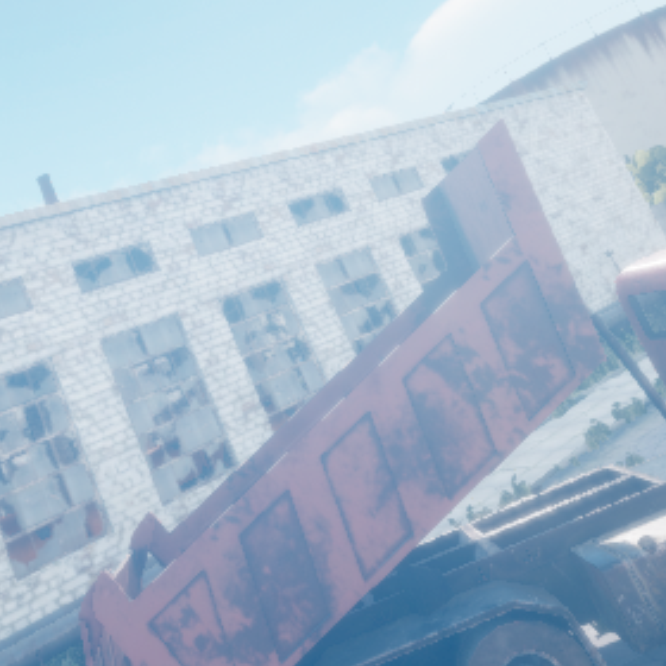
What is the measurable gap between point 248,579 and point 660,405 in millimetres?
5238

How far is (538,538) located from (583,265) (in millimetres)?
30606

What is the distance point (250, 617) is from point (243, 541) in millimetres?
698

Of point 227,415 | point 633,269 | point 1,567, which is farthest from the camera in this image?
point 227,415

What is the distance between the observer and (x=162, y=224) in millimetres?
24692

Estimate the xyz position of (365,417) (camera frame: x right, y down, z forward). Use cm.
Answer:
(25, 80, 821)

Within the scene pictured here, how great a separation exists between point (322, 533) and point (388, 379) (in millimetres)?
1668

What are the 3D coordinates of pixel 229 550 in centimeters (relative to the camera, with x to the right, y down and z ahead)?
(-111, 213, 802)

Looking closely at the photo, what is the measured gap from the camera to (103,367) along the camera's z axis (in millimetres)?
22271

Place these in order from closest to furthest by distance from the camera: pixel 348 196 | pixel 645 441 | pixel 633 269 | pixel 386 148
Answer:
1. pixel 633 269
2. pixel 645 441
3. pixel 348 196
4. pixel 386 148

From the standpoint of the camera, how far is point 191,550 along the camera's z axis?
799 cm

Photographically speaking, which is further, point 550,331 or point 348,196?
point 348,196

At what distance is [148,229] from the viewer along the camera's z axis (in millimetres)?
24325

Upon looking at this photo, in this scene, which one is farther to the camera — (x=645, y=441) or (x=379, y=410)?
(x=645, y=441)

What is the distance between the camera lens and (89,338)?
22.2m

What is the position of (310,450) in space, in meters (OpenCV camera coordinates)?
(-0.30, 1.14, 8.12)

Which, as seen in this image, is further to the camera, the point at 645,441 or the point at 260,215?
the point at 260,215

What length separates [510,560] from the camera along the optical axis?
912cm

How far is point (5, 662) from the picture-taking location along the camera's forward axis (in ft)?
49.4

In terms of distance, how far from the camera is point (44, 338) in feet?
70.0

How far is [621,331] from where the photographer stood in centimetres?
3209

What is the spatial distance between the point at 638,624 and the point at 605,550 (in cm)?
68

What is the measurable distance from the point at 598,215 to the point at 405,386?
3430 centimetres
